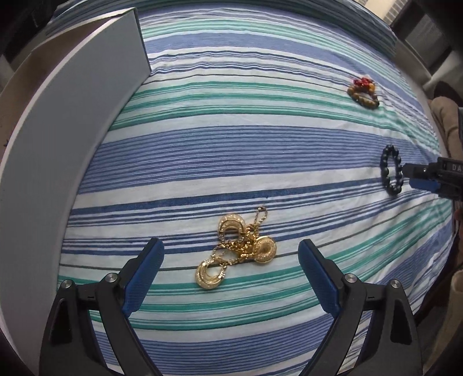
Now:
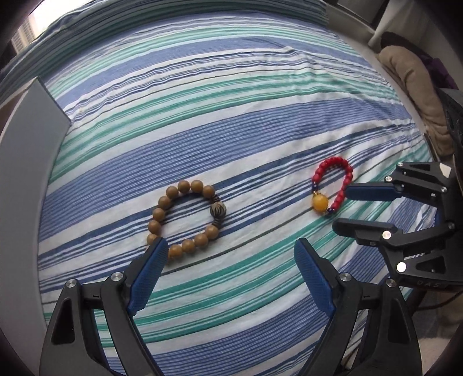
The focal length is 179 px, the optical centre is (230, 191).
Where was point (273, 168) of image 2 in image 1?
[353, 186]
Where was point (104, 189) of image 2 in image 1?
[192, 156]
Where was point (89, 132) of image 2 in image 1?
[176, 90]
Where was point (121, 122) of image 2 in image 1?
[220, 92]
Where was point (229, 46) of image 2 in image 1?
[321, 57]
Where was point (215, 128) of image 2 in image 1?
[314, 134]
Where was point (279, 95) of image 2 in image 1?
[361, 121]
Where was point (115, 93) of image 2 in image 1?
[210, 60]
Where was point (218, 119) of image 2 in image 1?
[316, 126]
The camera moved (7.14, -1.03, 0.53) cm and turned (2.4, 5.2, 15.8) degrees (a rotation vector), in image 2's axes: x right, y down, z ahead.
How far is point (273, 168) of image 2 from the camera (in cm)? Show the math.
In image 1: (353, 186)
Lens distortion: too large to triangulate
Depth by eye ≈ 16.8 cm
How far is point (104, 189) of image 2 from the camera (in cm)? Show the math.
In image 1: (192, 156)
Lens distortion: too large to triangulate
Depth by eye ≈ 14.4 cm
